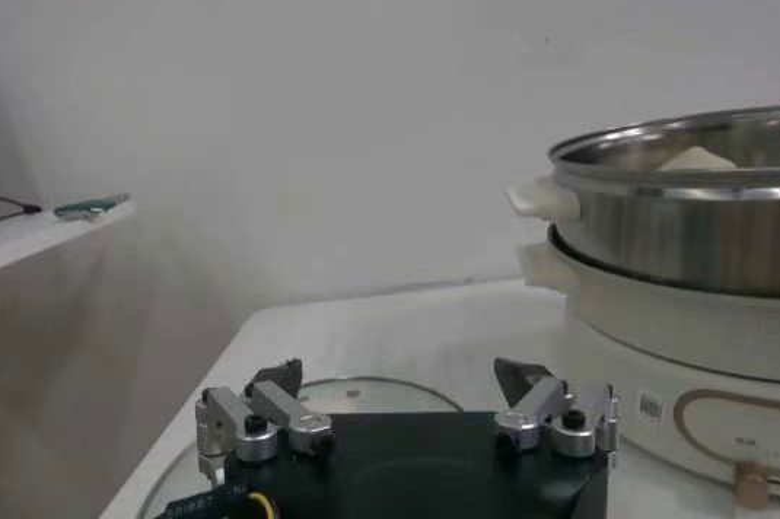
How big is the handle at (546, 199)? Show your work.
True size ≈ 5.3 cm
Opposite edges: (508, 199), (578, 199)
Size in the image = 578 − 508 = 70 px
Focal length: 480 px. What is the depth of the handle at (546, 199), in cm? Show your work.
Distance = focal length × true size ÷ size in the image = 480 × 5.3 ÷ 70 = 36.3 cm
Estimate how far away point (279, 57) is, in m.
0.654
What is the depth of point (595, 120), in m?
0.640
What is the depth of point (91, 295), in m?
0.799
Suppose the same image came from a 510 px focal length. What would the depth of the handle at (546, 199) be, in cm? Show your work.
Distance = focal length × true size ÷ size in the image = 510 × 5.3 ÷ 70 = 38.6 cm
